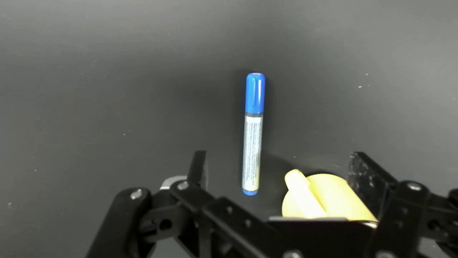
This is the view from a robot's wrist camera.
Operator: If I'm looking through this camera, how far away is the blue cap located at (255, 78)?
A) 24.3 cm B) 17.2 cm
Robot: A)
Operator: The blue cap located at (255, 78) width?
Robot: 1.7 cm
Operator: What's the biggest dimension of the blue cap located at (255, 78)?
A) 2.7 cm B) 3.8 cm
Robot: B)
